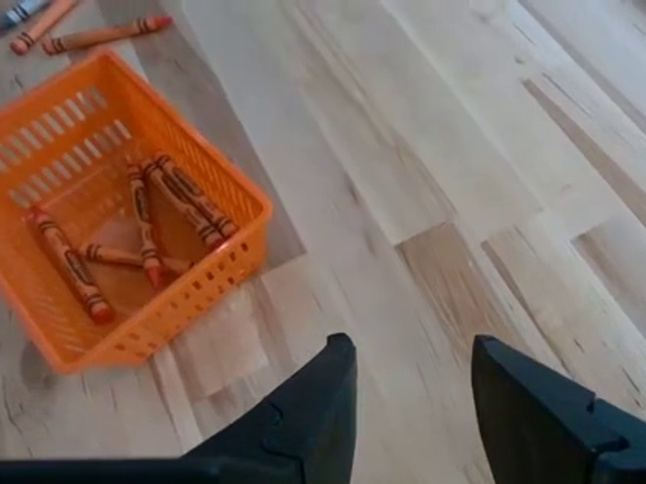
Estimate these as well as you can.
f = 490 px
sideways move needed to align with the orange basket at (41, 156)? Tell me briefly.
201 millimetres left or so.
In the gripper frame, how far must I translate up or down so I'm aligned with the orange basket? Tell me briefly.
The orange basket is 20 millimetres up.
Left or right: where is the crayon at (74, 274) relative to the jaws? Tell me briefly.
Left, as far as I can tell.
If the hand keeps moving straight where it points, how far until the fingertips are level with the orange basket? Tell me briefly.
Estimated 185 millimetres.
